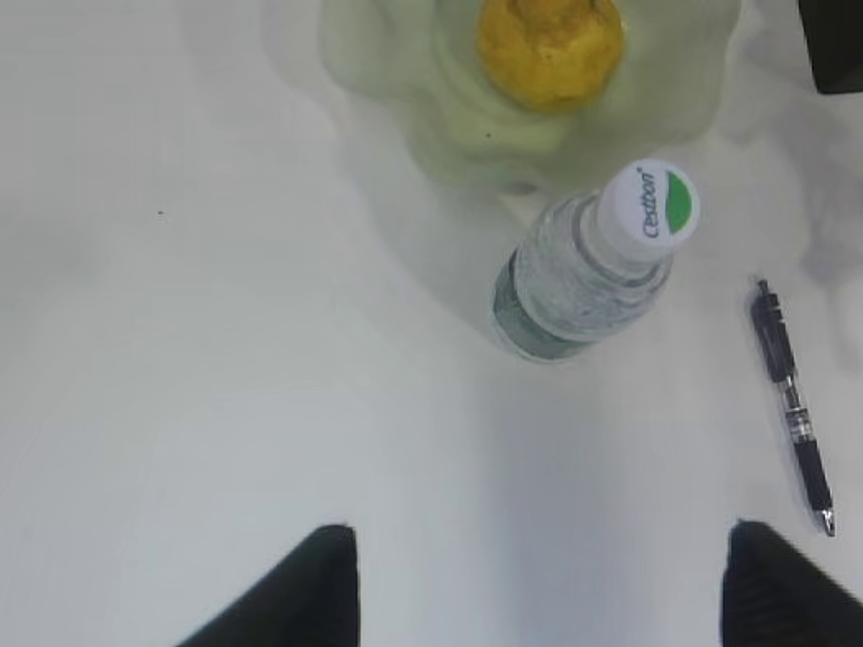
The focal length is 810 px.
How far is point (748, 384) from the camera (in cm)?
45.7
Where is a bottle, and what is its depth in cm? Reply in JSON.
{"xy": [593, 272], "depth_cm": 29.6}
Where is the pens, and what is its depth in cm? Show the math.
Position in the image: (791, 404)
Opposite edges: (757, 282), (827, 536)
Span in pixels = √((827 - 757)² + (536 - 282)²) = 263 px
Real span ≈ 14.8 cm
Distance from the camera = focal length × real span / span in pixels = 810 × 14.8 / 263 = 45.6 cm
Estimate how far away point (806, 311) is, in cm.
47.1
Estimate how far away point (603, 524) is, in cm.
42.9
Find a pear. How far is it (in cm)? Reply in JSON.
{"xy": [549, 41], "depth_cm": 39.3}
